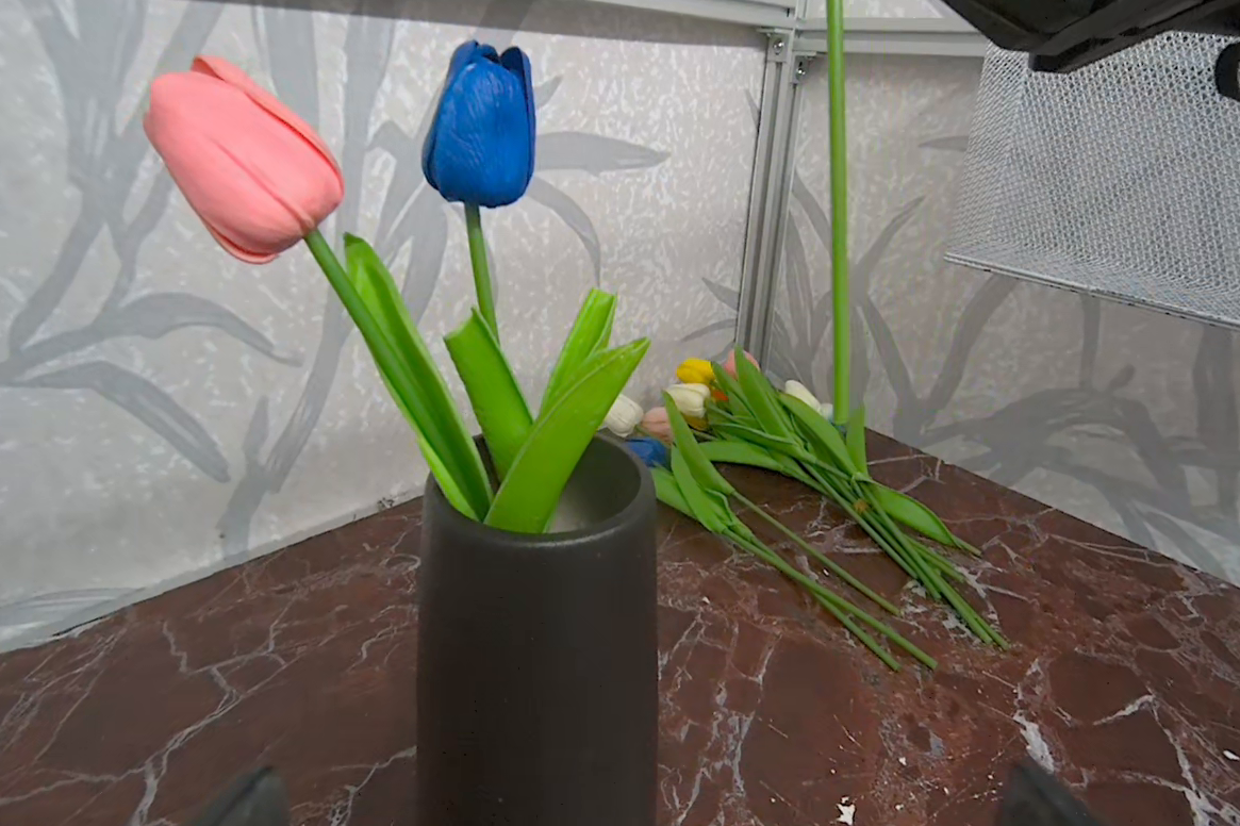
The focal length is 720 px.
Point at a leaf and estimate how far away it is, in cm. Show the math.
Location: (571, 419)
Edge pixels: (507, 529), (611, 349)
Apparent size = √((611 - 507)² + (529 - 349)²) = 208 px
Physical size ≈ 5.8 cm
Depth = focal length · physical size / apparent size = 720 · 5.8 / 208 = 20.1 cm
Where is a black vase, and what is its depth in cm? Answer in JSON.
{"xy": [534, 606], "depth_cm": 20.4}
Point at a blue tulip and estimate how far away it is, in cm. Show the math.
Location: (485, 122)
Edge pixels: (434, 117), (534, 132)
Apparent size = √((534 - 434)² + (132 - 117)²) = 101 px
Physical size ≈ 2.9 cm
Depth = focal length · physical size / apparent size = 720 · 2.9 / 101 = 20.7 cm
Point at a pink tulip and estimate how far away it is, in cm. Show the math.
Location: (251, 163)
Edge pixels: (182, 191), (293, 113)
Apparent size = √((293 - 182)² + (191 - 113)²) = 136 px
Physical size ≈ 3.2 cm
Depth = focal length · physical size / apparent size = 720 · 3.2 / 136 = 16.9 cm
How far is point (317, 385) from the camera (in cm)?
56.5
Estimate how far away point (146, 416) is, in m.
0.488
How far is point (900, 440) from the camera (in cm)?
81.4
